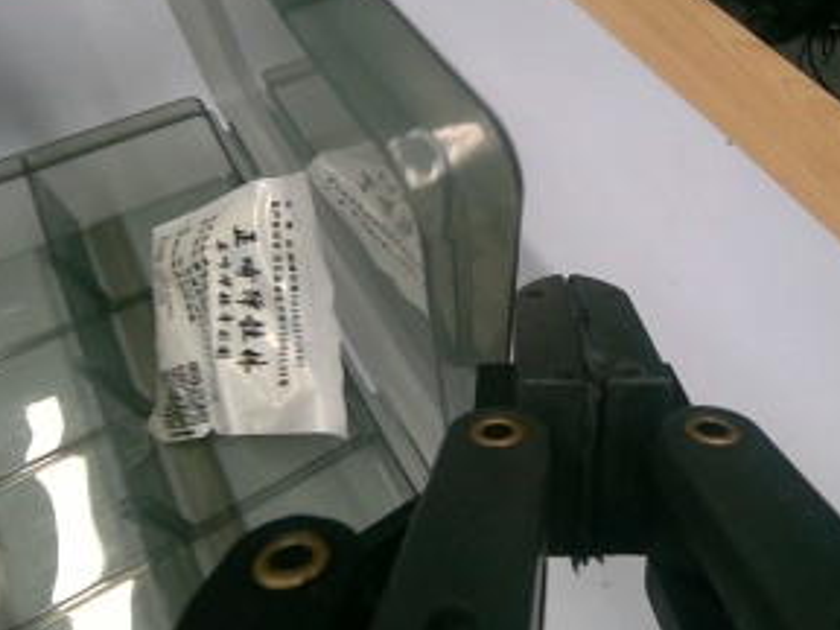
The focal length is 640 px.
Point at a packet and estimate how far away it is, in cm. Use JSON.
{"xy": [246, 322], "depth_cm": 19.1}
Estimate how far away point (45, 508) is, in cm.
19.9
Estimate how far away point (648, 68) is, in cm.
33.6
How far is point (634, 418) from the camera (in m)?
0.08
